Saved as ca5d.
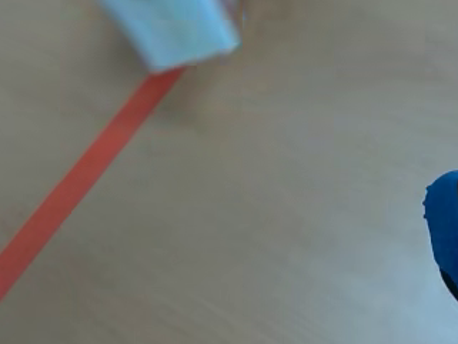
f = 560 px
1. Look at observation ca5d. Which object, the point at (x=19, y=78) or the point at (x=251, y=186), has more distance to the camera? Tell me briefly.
Probably the point at (x=19, y=78).
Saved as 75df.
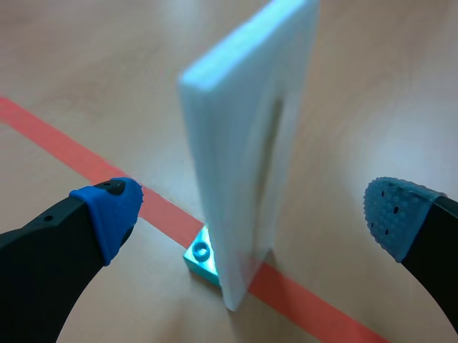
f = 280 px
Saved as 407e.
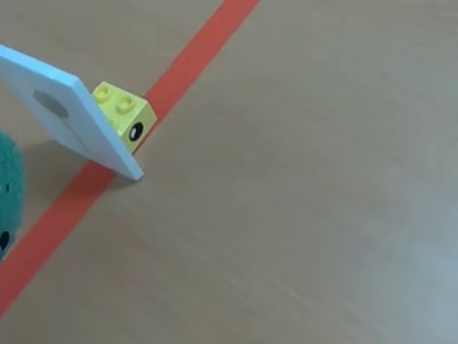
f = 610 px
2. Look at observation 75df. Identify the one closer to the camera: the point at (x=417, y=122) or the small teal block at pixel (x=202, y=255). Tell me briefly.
Closer: the small teal block at pixel (x=202, y=255)
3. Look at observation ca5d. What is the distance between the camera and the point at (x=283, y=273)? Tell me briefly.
About 31.1 cm from the camera.
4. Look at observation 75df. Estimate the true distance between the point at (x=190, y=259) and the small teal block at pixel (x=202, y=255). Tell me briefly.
Roughly 0.6 cm.
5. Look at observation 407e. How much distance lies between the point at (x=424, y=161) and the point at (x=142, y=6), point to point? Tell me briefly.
Just about 20.5 cm.
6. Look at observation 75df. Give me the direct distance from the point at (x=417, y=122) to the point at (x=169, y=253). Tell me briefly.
Around 22.7 cm, point to point.
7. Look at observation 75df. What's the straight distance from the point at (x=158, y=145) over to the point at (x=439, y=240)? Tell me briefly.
Close to 18.9 cm.
